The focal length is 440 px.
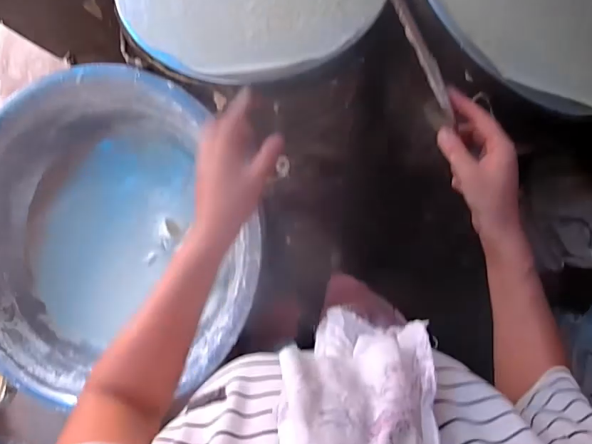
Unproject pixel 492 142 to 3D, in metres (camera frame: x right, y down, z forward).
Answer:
(0.189, -0.071, 0.381)

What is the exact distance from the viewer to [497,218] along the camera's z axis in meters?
0.37

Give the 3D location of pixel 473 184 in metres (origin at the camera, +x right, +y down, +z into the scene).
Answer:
(0.163, -0.031, 0.375)

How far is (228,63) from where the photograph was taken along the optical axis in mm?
485

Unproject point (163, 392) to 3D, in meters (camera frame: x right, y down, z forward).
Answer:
(-0.115, 0.159, 0.369)

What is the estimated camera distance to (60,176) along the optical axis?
76.7 centimetres

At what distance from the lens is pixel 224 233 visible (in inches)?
15.69

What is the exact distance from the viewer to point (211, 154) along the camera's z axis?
413 mm

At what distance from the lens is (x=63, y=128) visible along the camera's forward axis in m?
0.69

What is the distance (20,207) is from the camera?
725 mm

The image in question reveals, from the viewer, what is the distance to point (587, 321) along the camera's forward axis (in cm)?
92.0

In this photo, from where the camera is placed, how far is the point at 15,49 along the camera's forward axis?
1.41 m
